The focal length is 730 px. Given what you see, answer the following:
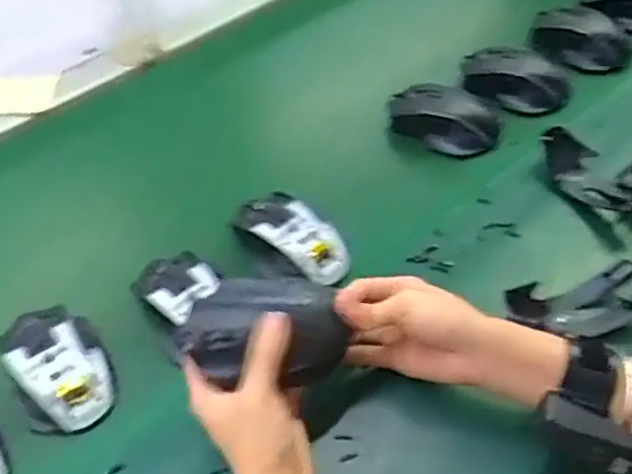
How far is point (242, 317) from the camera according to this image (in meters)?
0.48

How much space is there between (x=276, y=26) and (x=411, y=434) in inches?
24.21

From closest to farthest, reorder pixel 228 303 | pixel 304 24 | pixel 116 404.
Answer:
pixel 228 303, pixel 116 404, pixel 304 24

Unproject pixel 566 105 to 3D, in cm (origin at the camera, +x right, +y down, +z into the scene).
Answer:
(26.3, -13.7, 75.6)

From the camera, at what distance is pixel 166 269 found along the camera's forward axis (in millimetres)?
605

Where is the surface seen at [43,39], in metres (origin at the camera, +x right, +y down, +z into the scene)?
(-0.388, -0.281, 1.058)

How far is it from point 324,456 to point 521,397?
145 millimetres

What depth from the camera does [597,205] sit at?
650 millimetres

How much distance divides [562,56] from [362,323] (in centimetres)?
45.8

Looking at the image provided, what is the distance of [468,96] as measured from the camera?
74.0cm

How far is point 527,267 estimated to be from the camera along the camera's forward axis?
24.41 inches

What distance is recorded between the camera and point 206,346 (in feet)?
1.59

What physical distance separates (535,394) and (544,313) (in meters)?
0.11

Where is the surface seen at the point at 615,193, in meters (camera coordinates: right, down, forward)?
(0.272, -0.039, 0.653)

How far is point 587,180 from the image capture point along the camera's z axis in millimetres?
664

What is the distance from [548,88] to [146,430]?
52.4 cm

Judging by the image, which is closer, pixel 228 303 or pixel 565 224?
pixel 228 303

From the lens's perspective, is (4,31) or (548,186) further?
(4,31)

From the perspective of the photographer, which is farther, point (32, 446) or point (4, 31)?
point (4, 31)

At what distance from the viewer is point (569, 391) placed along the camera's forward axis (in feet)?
1.54

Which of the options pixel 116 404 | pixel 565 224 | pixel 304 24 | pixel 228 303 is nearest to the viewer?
pixel 228 303

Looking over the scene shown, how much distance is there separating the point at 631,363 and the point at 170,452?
1.098ft

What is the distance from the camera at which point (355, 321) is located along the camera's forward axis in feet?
1.66
